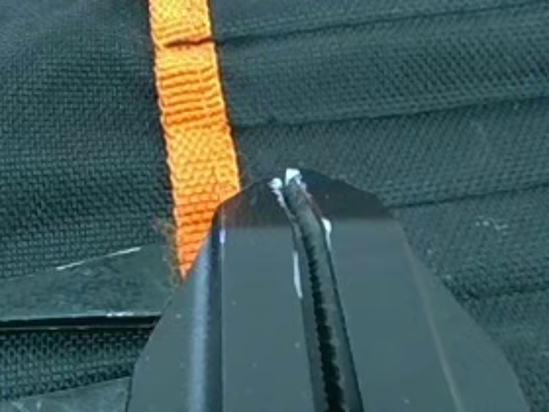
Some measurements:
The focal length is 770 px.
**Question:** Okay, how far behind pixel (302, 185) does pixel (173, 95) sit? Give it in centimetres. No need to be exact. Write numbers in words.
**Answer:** three centimetres

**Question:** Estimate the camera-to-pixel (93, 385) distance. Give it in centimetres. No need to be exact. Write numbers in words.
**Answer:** ten centimetres

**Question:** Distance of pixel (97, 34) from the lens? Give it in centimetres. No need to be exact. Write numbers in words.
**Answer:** thirteen centimetres

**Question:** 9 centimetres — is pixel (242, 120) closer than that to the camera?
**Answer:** no

